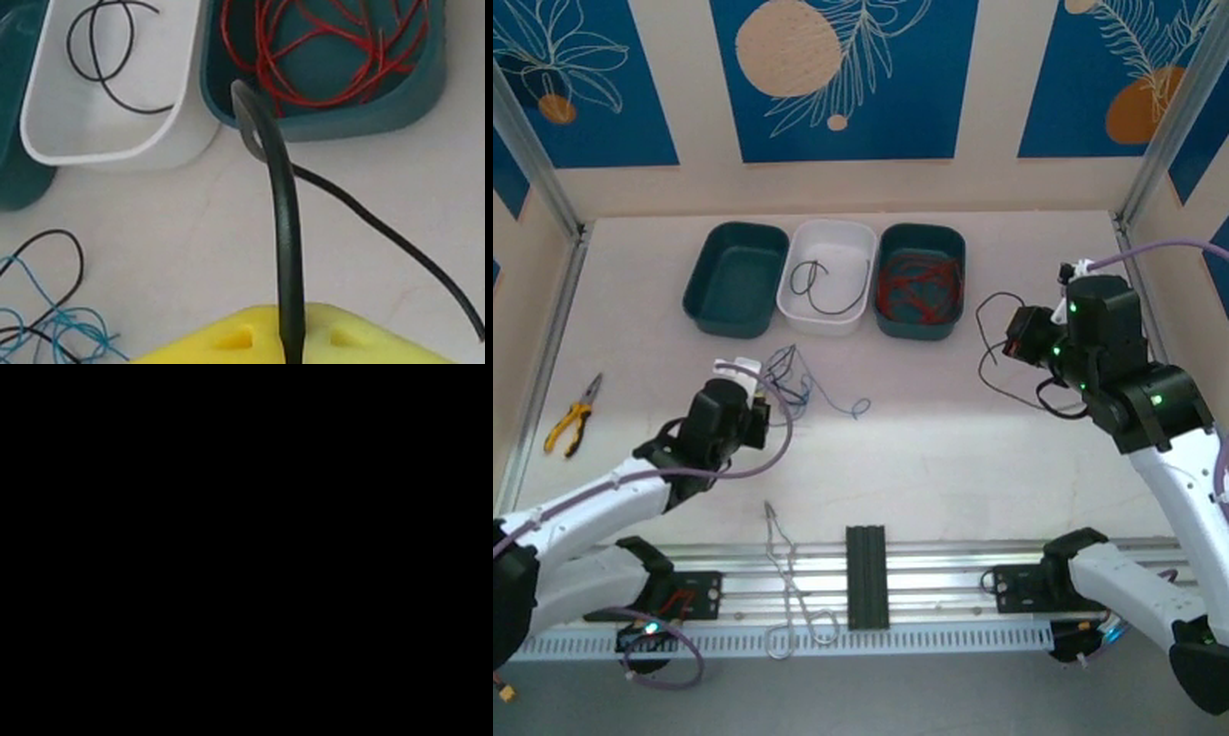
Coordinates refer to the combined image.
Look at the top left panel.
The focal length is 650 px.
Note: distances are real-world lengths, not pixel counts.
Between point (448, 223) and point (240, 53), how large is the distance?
0.624 feet

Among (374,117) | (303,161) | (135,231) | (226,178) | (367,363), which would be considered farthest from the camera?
(135,231)

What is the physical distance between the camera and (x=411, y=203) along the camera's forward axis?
1.332 ft

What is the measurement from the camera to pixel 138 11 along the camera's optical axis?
1.927ft

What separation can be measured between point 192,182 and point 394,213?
0.538 ft

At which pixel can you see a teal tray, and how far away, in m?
(431, 84), 0.380 m

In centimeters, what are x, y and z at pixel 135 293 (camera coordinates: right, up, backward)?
(-7.8, -8.1, -50.2)

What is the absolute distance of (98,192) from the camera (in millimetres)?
552

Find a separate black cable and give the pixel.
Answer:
(281, 192)

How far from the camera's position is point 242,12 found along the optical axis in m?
0.481

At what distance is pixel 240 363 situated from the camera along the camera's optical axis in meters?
0.077

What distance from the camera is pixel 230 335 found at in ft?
0.277

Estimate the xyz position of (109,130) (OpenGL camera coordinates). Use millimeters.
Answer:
(-112, 44, -560)

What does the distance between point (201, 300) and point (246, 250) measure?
47 mm

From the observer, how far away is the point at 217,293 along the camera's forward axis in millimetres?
462

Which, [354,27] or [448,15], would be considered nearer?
[448,15]

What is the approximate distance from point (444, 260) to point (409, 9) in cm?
17.3

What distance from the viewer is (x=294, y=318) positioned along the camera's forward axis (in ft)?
0.278

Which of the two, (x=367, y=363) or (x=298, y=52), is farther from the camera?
(x=298, y=52)
